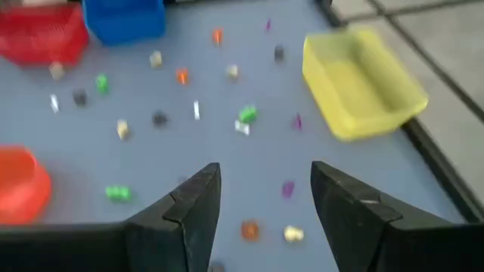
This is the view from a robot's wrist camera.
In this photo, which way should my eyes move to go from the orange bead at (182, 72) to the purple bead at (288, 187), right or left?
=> right
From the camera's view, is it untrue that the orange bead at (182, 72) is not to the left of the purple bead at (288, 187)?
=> yes
